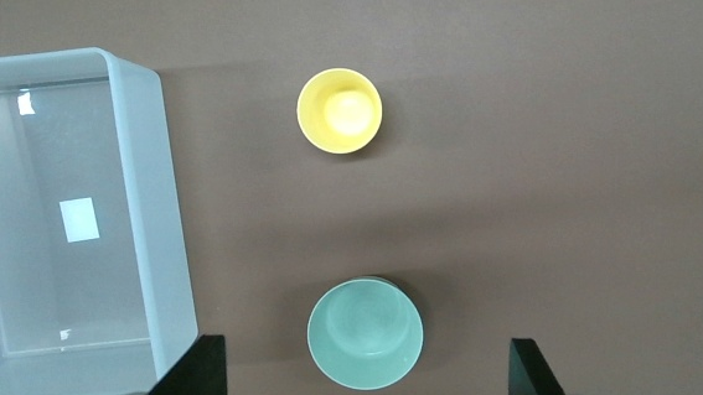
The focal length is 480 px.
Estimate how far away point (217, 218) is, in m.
0.52
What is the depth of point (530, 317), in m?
0.54
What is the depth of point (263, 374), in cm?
54.0
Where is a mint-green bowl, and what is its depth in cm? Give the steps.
Pixel: (365, 322)
Opposite edges: (308, 333), (422, 333)
Span in pixels = 422 - 308 = 114 px
True span ≈ 11.8 cm
Distance = focal length * true span / span in pixels = 480 * 11.8 / 114 = 49.7 cm
